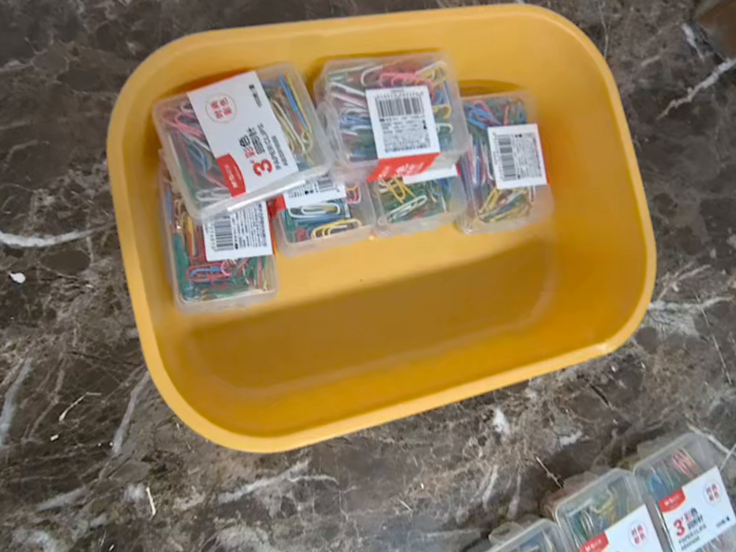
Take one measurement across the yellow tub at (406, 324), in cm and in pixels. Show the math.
Real size ≈ 16.3 cm
Opposite edges: (342, 19), (420, 411)
Size in the image = sqrt((420 - 342)^2 + (411 - 19)^2) = 400 px
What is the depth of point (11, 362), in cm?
24.8
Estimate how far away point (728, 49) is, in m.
0.37
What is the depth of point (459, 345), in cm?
29.5
